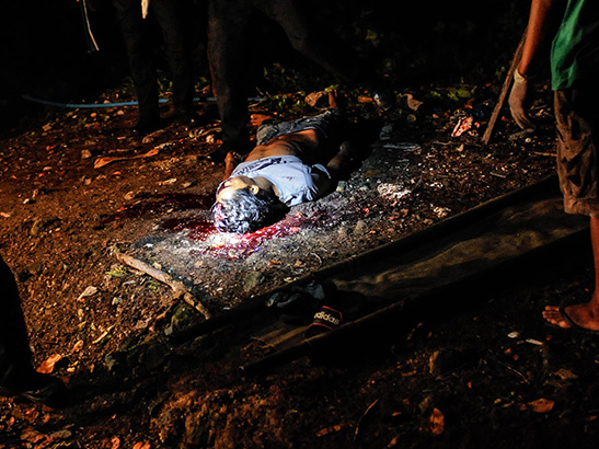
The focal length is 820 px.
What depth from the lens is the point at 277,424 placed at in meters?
3.44

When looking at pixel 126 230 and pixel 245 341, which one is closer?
pixel 245 341

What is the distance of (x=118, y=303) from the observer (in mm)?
4564

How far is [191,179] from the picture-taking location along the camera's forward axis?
5.83 m

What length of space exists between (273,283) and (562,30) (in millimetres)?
1988

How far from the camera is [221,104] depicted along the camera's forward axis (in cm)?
585

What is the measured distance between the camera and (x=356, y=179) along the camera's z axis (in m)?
5.40

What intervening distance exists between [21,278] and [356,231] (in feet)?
6.99

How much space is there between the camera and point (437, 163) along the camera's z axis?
5422 mm

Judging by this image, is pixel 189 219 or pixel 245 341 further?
pixel 189 219

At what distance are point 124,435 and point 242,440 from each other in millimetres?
667

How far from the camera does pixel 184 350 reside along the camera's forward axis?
4004 millimetres

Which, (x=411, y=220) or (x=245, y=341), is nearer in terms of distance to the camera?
(x=245, y=341)

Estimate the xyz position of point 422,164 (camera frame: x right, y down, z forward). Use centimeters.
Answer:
(81, -40, 545)

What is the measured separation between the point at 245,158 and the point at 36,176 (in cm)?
193

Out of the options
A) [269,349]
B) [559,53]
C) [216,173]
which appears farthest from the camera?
[216,173]

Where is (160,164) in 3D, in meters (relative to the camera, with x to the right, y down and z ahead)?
(-1.07, -0.46, 6.23)

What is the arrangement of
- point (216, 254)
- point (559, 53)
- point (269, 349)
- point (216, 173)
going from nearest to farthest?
point (559, 53) < point (269, 349) < point (216, 254) < point (216, 173)

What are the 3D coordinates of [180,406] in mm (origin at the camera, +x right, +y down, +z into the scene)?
(-537, 814, 3702)

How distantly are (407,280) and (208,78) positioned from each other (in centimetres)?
486

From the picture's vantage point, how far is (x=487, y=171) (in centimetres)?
521

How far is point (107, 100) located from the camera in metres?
8.25

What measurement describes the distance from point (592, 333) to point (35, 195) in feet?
13.8
